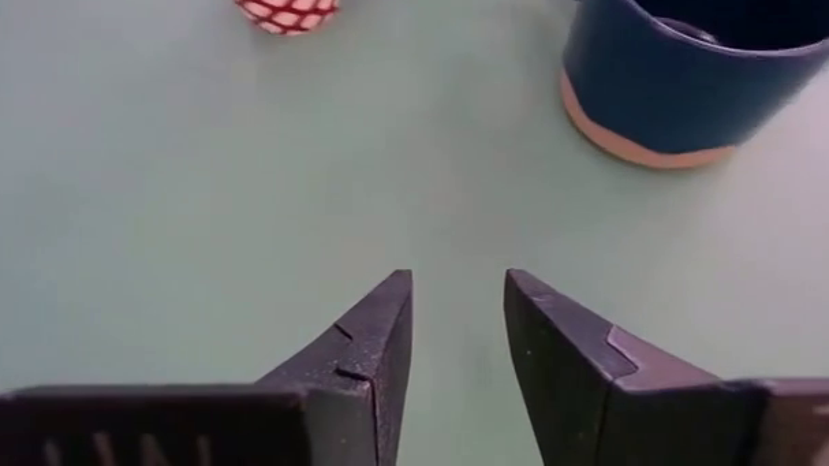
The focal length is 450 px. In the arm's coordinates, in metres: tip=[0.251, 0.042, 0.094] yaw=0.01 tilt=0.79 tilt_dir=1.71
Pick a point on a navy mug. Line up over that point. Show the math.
Navy mug: pixel (702, 69)
Going straight down, the gripper lands at: (479, 354)
Error right in the image: about 0.089 m
Error up in the image: about 0.092 m
Image right, in the arm's axes = (cos(yaw), sin(yaw)) = (cos(0.01), sin(0.01)) = (1.000, 0.010)
Image up, in the arm's axes = (-sin(yaw), cos(yaw)) = (-0.010, 1.000)
Move = error right * image right + error up * image up = 0.089 * (1.000, 0.010) + 0.092 * (-0.010, 1.000) = (0.088, 0.093) m
Goal = tip + move = (0.251, 0.042) + (0.088, 0.093) = (0.339, 0.135) m
Length of the move = sqrt(0.088^2 + 0.093^2) = 0.128 m
Lined up already (within 0.02 m)? 0.128 >= 0.02, so no
